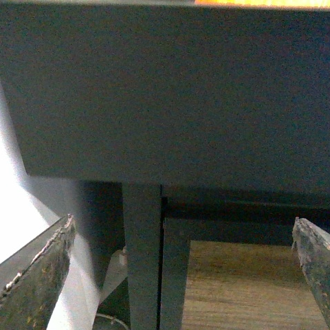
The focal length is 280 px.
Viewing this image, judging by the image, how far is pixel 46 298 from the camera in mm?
80

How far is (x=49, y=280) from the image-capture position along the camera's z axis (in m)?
0.080

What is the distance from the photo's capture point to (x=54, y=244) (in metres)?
0.082

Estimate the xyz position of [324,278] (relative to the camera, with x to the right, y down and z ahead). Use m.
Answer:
(0.049, 0.035, 0.084)

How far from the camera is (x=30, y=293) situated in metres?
0.071

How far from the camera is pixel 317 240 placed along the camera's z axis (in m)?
0.087

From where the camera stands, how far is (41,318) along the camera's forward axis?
78 mm

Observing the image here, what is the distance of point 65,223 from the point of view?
9.1 centimetres

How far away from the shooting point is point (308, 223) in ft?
0.309

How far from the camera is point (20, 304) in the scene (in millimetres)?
68
